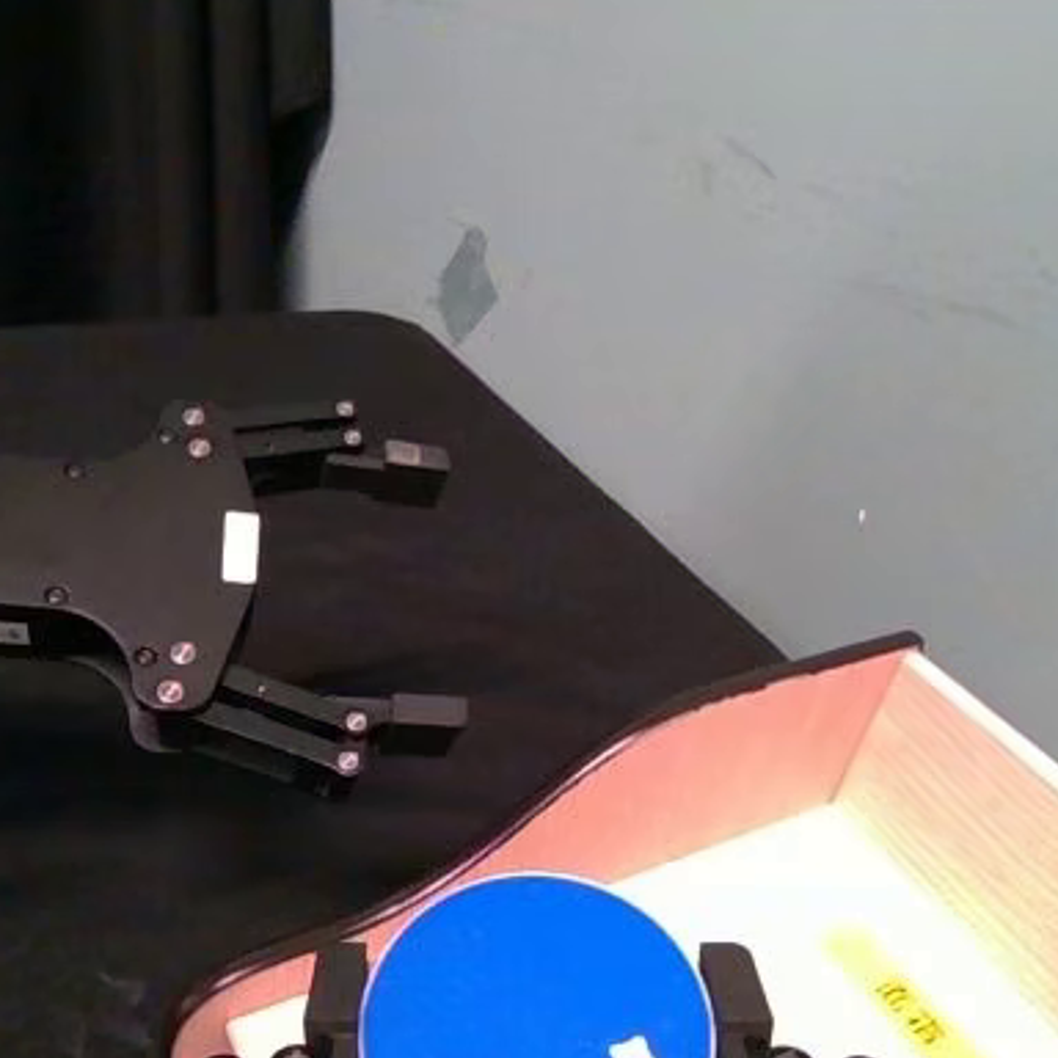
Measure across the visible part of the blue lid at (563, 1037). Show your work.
Real span ≈ 4.5 cm
Endpoints: (362, 1037), (712, 1037)
Span in pixels = 712 − 362 = 350 px
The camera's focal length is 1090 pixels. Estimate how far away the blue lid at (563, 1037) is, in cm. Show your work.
Distance = focal length × real span ÷ span in pixels = 1090 × 4.5 ÷ 350 = 14.0 cm
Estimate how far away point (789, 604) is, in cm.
49.4
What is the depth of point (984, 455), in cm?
39.3
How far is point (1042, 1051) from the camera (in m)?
0.24
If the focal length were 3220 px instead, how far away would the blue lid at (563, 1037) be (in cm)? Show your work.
Distance = focal length × real span ÷ span in pixels = 3220 × 4.5 ÷ 350 = 41.4 cm
